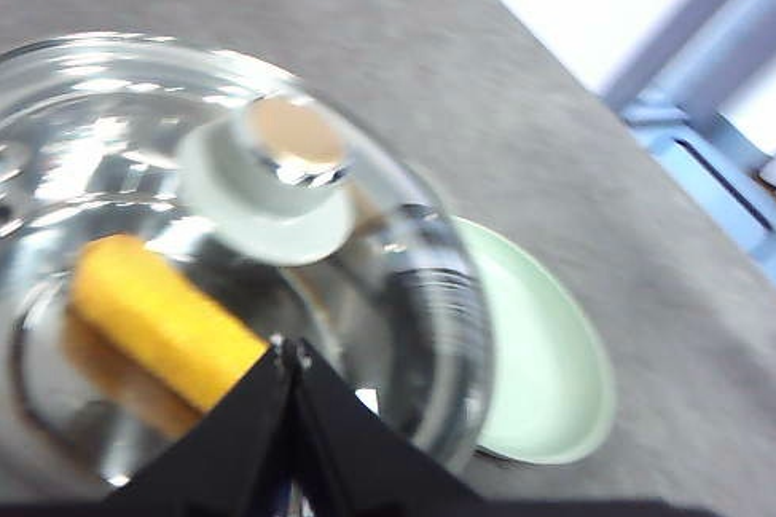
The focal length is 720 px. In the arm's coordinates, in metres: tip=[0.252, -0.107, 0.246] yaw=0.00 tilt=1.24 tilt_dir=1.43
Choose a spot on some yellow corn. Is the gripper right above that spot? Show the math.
Yellow corn: pixel (164, 318)
Going straight down, the gripper lands: below the image
Gap right in the image: about -0.003 m
Gap up in the image: about 0.110 m
Image right, in the arm's axes = (cos(yaw), sin(yaw)) = (cos(0.00), sin(0.00)) = (1.000, 0.000)
Image up, in the arm's axes = (-sin(yaw), cos(yaw)) = (0.000, 1.000)
Move = gap right * image right + gap up * image up = -0.003 * (1.000, 0.000) + 0.110 * (0.000, 1.000) = (-0.003, 0.110) m
New position = tip + move = (0.252, -0.107) + (-0.003, 0.110) = (0.249, 0.003) m
Length of the move = sqrt((-0.003)^2 + 0.110^2) = 0.110 m
Lined up (within 0.02 m)? 0.110 >= 0.02, so no
